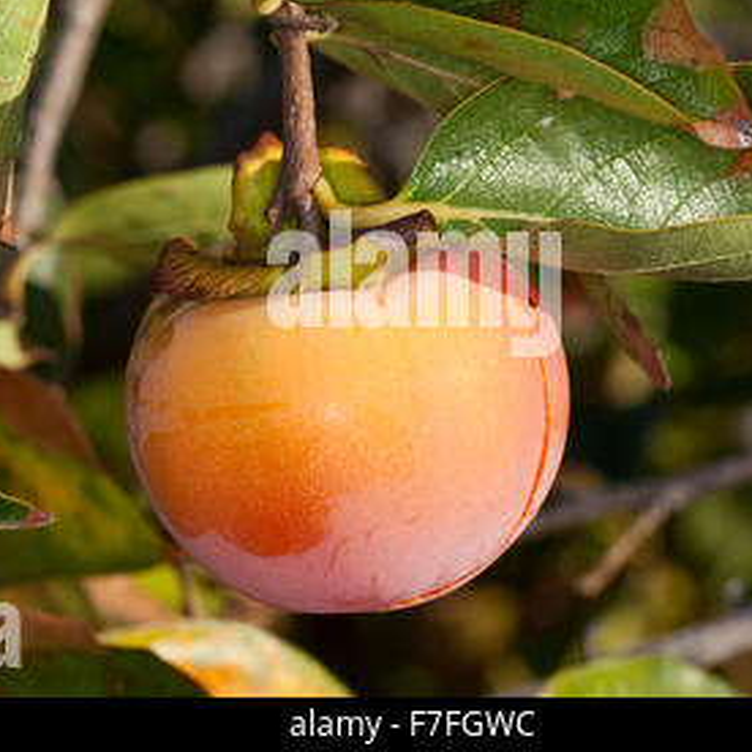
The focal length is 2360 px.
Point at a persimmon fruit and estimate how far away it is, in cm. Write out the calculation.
Position in the image: (350, 434)
Opposite edges: (137, 467), (562, 407)
Apparent size = √((562 - 137)² + (467 - 407)²) = 429 px
Real size ≈ 6.9 cm
Distance from the camera = focal length × real size / apparent size = 2360 × 6.9 / 429 = 38.0 cm
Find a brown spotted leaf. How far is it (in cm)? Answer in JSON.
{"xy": [652, 186], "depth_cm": 39.2}
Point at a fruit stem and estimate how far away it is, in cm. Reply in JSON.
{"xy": [292, 104], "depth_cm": 37.4}
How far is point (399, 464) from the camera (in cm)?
37.5
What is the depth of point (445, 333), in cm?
37.9
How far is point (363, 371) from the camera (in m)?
0.373
